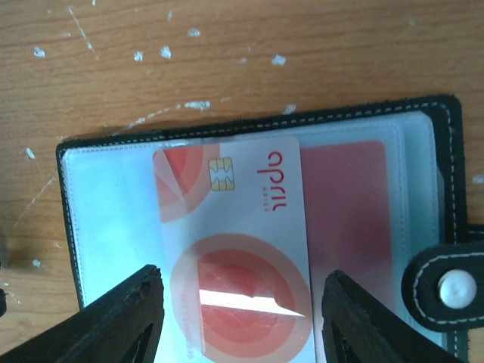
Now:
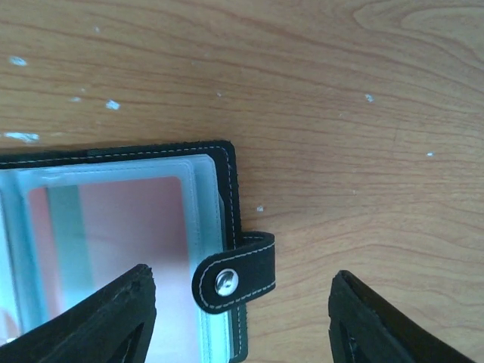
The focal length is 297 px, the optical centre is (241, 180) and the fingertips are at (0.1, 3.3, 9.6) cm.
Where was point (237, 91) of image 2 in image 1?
[441, 11]
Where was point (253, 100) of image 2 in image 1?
[468, 20]
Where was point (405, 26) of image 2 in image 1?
out of view
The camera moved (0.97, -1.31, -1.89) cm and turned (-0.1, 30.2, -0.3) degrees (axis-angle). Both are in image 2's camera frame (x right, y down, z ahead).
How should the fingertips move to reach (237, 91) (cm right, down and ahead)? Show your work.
Same point in image 1: (441, 11)
Lens distortion: small
Corrected for the turn = (441, 11) rotated by (0.1, -30.2, 0.3) degrees = (261, 40)
Shift in y = 40 - 91 = -51 px
Pixels from centre = 40 - 180 = -140 px
Depth = (focal length × move down - pixels from centre × move ahead) / shift = (297 × (-1.31) - (-140) × (-1.89)) / (-51) = (-389.07 - 264.6) / (-51) = -653.67 / (-51) = 12.8 cm
Right of the camera = (x - centre x) × depth / focal length = (237 - 241) × 12.8 / 297 = -0.2 cm
Down from the camera = (y - centre y) × depth / focal length = (91 - 180) × 12.8 / 297 = -3.8 cm
Offset = (right, down, depth) - fingertips = (-0.2, -3.8, 12.8) - (0.1, 3.3, 9.6) = (-0.3, -7.1, 3.2) cm
Between the fingers? no
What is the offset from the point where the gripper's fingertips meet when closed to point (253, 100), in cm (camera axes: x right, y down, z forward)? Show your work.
Same point in image 1: (468, 20)
Lens distortion: small
Corrected for the turn = (468, 20) rotated by (0.1, -30.2, 0.3) degrees = (279, 52)
Shift in y = 52 - 100 = -48 px
Pixels from centre = 52 - 180 = -128 px
Depth = (focal length × move down - pixels from centre × move ahead) / shift = (297 × (-1.31) - (-128) × (-1.89)) / (-48) = (-389.07 - 241.92) / (-48) = -630.99 / (-48) = 13.1 cm
Right of the camera = (x - centre x) × depth / focal length = (253 - 241) × 13.1 / 297 = 0.5 cm
Down from the camera = (y - centre y) × depth / focal length = (100 - 180) × 13.1 / 297 = -3.5 cm
Offset = (right, down, depth) - fingertips = (0.5, -3.5, 13.1) - (0.1, 3.3, 9.6) = (0.4, -6.8, 3.5) cm
Between the fingers? no
